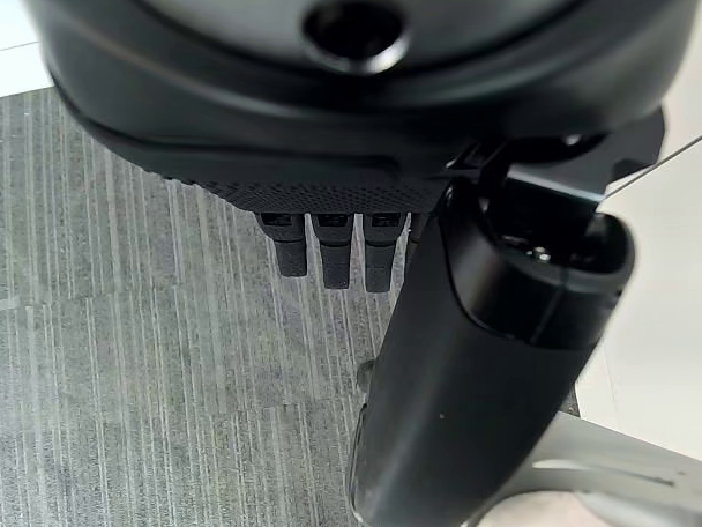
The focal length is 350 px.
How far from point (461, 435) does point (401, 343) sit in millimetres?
21

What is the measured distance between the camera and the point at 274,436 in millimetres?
535

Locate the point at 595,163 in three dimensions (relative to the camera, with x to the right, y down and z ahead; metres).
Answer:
(0.038, -0.015, 0.053)

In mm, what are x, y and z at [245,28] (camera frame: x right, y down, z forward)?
(-13, -29, 46)

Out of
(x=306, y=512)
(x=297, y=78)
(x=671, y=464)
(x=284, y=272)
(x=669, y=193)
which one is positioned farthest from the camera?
(x=306, y=512)

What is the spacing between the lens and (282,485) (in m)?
0.524

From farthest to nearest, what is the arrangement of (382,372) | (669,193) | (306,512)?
(306,512), (669,193), (382,372)

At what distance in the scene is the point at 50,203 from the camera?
62.9 cm

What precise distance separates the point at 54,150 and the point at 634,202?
88.2 centimetres

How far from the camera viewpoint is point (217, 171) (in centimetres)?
6.7

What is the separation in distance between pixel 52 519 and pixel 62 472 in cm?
7.8

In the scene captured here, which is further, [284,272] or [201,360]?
[201,360]

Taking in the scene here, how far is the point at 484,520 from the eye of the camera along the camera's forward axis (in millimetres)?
90

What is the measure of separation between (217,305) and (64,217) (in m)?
0.317

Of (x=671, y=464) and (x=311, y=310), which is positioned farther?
(x=311, y=310)

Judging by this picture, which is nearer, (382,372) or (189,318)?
(382,372)

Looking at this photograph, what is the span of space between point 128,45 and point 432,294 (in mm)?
55

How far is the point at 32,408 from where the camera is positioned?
57.9 centimetres

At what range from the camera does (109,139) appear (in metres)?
0.063

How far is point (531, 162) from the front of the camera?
2.08 inches

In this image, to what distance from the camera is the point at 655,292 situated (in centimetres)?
35.4

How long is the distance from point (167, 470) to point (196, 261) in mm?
330

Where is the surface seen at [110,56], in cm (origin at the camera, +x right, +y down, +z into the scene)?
(-3.2, -2.8, 4.9)
